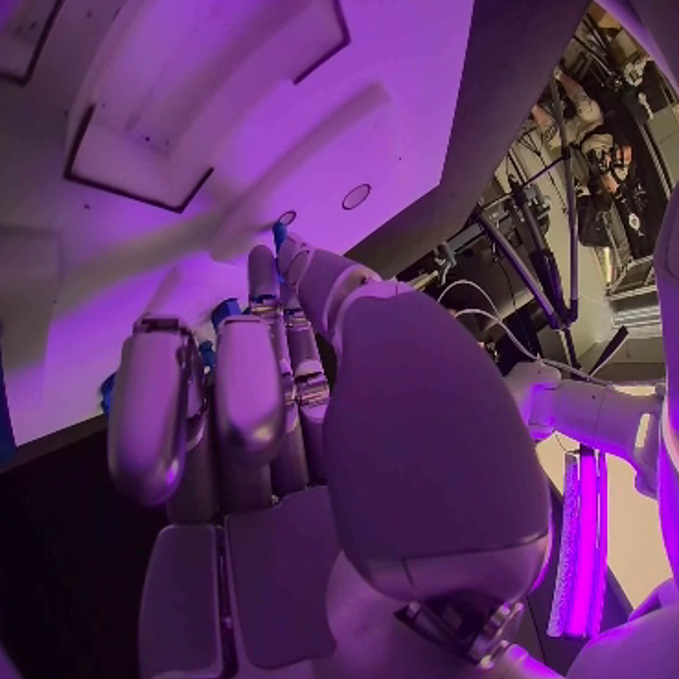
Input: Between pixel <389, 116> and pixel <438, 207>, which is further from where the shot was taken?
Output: pixel <438, 207>
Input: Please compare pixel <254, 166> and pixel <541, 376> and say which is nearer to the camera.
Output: pixel <254, 166>
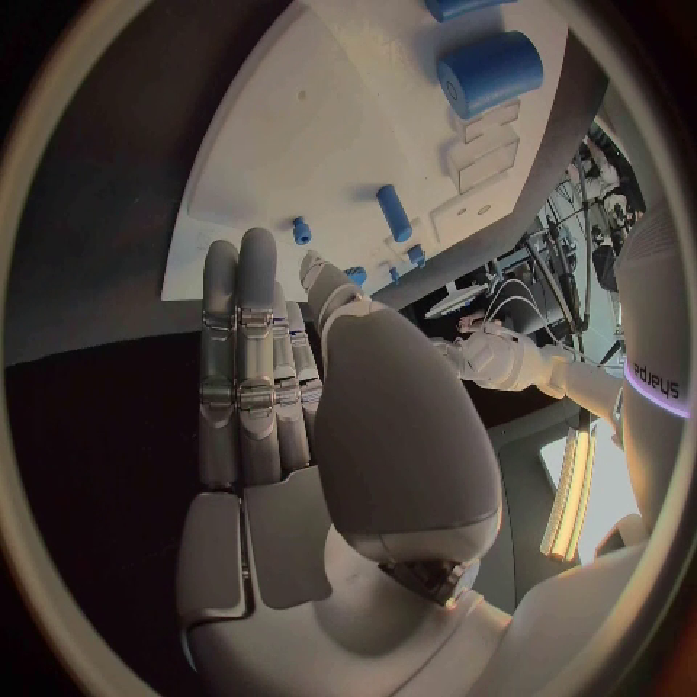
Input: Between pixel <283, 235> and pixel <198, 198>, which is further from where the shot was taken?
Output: pixel <283, 235>
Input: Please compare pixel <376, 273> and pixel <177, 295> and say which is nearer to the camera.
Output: pixel <177, 295>
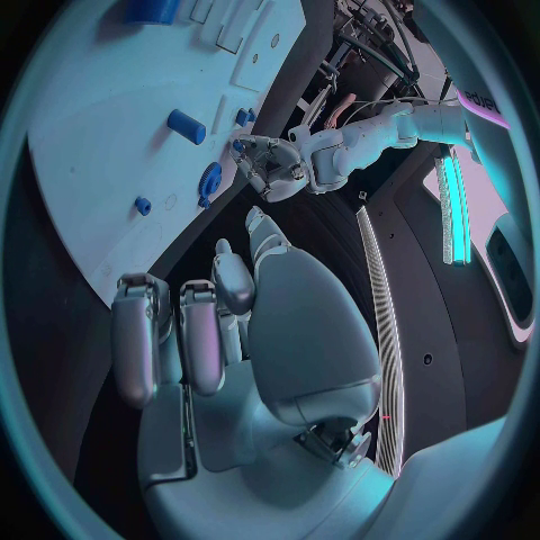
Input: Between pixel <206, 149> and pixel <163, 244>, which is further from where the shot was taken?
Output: pixel <163, 244>
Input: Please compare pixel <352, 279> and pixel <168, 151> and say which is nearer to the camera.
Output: pixel <168, 151>
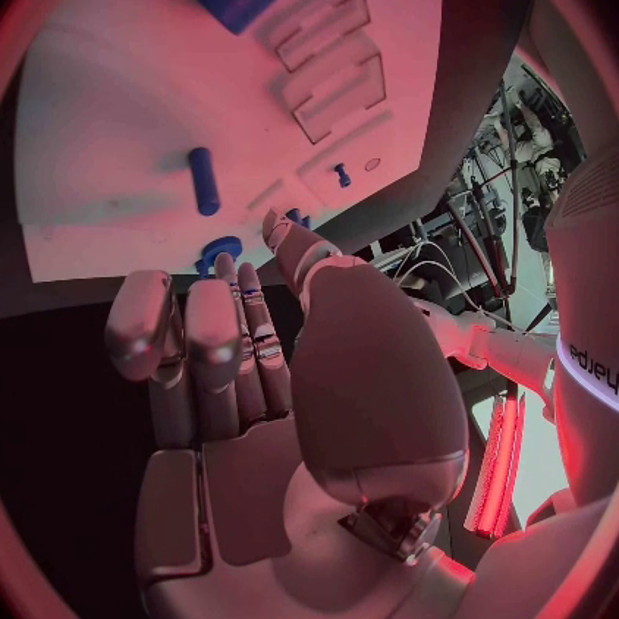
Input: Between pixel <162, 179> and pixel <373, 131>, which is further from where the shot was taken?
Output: pixel <373, 131>
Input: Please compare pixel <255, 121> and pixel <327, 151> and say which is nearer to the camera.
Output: pixel <255, 121>
